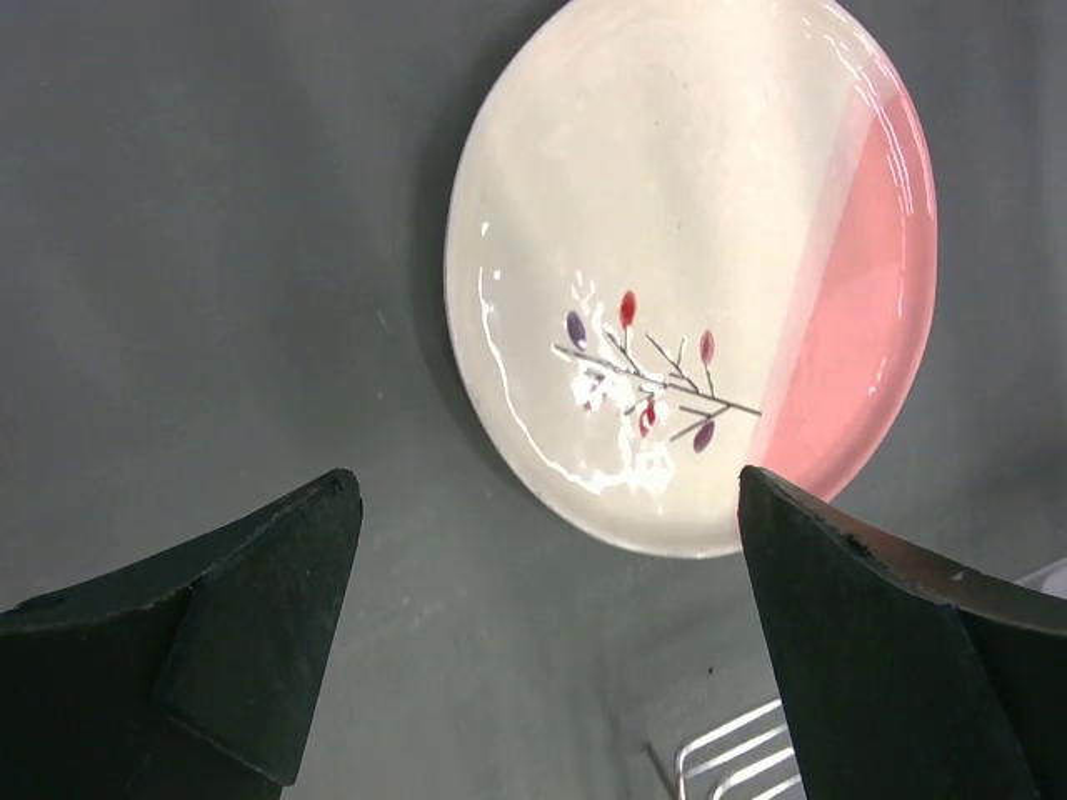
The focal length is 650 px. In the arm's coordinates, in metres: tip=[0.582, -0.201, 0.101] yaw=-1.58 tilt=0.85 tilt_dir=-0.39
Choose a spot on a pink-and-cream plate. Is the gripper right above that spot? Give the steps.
Pink-and-cream plate: at (692, 269)
Going straight down, the gripper lands at: (464, 439)
Gap right in the image ≈ 0.083 m
Gap up in the image ≈ 0.058 m
Image right, in the arm's axes = (cos(yaw), sin(yaw)) = (cos(-1.58), sin(-1.58)) = (-0.009, -1.000)
Image up, in the arm's axes = (-sin(yaw), cos(yaw)) = (1.000, -0.009)
Move = gap right · image right + gap up · image up = 0.083 · (-0.009, -1.000) + 0.058 · (1.000, -0.009) = (0.057, -0.084) m
Goal = tip + move = (0.582, -0.201) + (0.057, -0.084) = (0.639, -0.285) m
Length of the move = √(0.057² + (-0.084)²) = 0.102 m
Lined up (within 0.02 m)? 0.102 ≥ 0.02, so no
